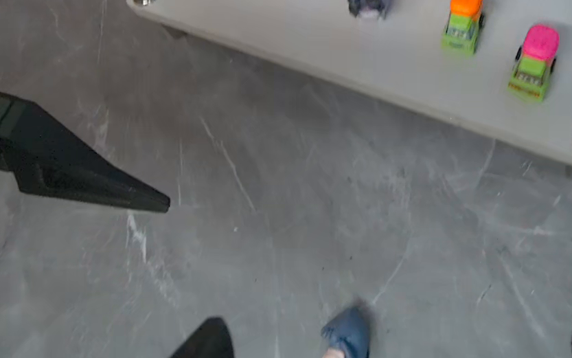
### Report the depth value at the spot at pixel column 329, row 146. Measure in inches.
Estimated at 18.1 in.

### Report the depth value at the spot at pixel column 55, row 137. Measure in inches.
Estimated at 9.8 in.

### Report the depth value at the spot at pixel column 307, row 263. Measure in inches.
Estimated at 17.1 in.

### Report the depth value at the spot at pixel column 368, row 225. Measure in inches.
Estimated at 16.7 in.

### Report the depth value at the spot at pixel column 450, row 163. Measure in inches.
Estimated at 16.2 in.

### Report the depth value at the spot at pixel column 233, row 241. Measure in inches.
Estimated at 18.4 in.

